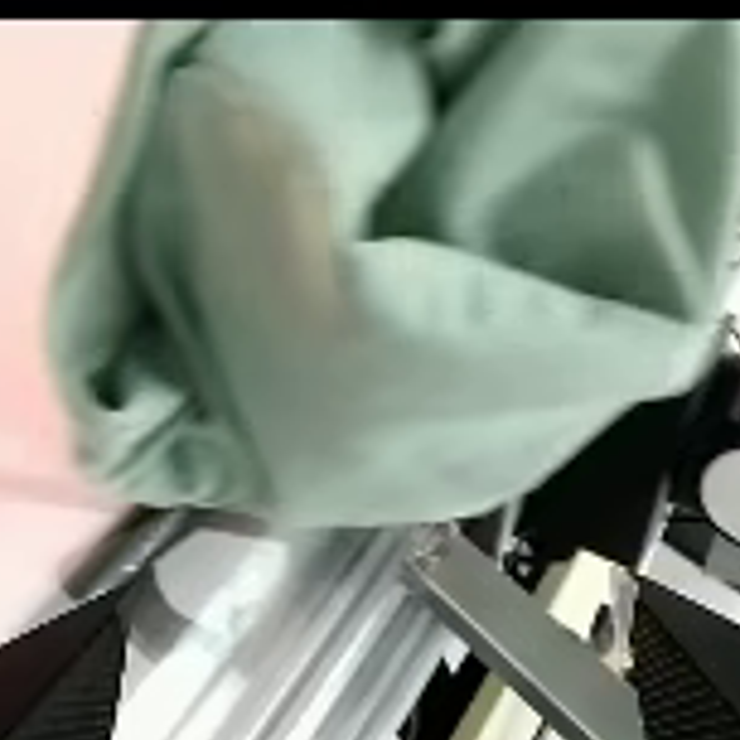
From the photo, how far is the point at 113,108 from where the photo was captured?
0.227 meters

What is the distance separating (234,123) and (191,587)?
0.147 m

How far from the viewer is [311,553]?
42.2 centimetres

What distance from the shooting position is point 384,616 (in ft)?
1.562

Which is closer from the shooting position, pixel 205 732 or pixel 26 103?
pixel 26 103

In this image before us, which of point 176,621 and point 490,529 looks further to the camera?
point 490,529

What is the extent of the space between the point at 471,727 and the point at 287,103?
0.551 metres

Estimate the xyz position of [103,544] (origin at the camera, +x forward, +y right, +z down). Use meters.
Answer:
(0.288, -0.066, 0.043)

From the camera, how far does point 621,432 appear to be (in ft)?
1.922

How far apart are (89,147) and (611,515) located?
1.457 ft

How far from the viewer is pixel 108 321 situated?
251mm

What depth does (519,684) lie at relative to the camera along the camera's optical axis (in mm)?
451

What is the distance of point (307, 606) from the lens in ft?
1.450

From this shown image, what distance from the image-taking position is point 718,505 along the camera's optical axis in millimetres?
575

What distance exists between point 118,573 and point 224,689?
0.359 feet

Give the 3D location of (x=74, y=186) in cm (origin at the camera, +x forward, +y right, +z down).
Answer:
(22.4, -5.6, -3.5)

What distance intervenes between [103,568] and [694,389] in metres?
0.365

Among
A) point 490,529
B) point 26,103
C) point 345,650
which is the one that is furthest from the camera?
point 490,529

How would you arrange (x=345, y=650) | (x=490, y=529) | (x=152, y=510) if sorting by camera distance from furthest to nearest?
(x=490, y=529) → (x=345, y=650) → (x=152, y=510)

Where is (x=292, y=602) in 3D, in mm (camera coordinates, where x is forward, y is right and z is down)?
(423, -28, 85)

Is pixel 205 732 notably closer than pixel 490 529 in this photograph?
Yes

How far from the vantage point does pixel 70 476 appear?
0.857 ft

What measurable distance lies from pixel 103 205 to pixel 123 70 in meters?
0.027
